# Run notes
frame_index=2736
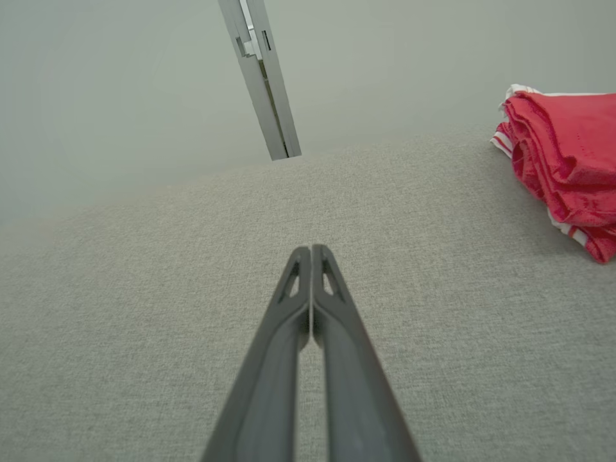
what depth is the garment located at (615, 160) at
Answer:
6.9 in
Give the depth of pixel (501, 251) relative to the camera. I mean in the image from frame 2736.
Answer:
8.6 in
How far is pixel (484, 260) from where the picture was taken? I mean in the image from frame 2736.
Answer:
8.4 in
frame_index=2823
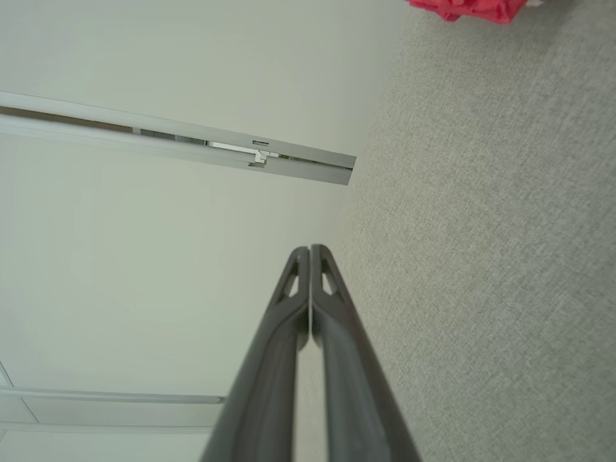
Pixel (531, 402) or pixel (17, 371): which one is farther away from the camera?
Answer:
pixel (17, 371)
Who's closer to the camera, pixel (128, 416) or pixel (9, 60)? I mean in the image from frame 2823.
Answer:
pixel (9, 60)
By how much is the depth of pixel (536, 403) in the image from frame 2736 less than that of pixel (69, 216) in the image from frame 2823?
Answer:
23.4 in
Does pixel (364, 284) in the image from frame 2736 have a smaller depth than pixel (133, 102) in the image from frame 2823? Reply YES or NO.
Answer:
YES
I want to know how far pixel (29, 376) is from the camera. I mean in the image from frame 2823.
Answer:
41.5 in
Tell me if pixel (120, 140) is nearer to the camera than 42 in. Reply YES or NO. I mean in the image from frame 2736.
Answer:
YES
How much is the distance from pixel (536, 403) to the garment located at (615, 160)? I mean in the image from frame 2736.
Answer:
5.6 in
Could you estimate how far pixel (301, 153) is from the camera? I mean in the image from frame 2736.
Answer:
29.3 in
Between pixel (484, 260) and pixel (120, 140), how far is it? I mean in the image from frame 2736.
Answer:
32.2 in
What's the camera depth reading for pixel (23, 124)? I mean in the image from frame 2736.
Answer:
28.8 in
